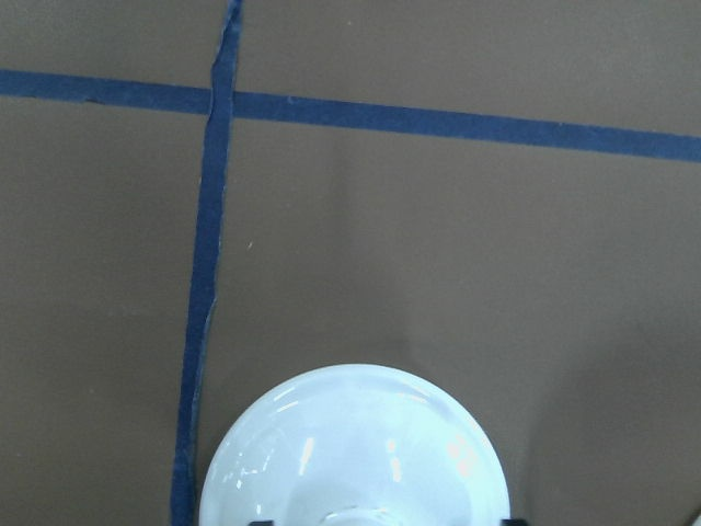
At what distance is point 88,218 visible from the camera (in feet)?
0.620

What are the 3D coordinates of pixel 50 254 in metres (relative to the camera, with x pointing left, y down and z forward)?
(0.111, -0.004, 0.189)

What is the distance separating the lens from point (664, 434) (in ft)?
0.635

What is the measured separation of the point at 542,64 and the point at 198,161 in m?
0.134

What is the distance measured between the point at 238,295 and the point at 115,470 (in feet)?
0.262

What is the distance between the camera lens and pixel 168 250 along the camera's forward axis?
0.621 feet

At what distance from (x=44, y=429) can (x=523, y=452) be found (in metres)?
0.180

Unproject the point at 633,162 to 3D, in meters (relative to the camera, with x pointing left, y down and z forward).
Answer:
(-0.107, -0.039, 0.193)

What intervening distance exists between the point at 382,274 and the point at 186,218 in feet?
0.250

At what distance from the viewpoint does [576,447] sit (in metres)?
0.193

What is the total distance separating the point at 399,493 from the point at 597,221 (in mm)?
123

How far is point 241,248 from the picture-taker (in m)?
0.190

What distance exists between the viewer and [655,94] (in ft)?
0.632

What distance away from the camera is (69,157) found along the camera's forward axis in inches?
7.43

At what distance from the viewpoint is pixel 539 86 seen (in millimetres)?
192

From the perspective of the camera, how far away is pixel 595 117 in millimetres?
192

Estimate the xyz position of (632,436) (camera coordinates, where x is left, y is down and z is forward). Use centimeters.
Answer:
(-10.8, 6.5, 19.3)

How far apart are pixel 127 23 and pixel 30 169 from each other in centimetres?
6.5
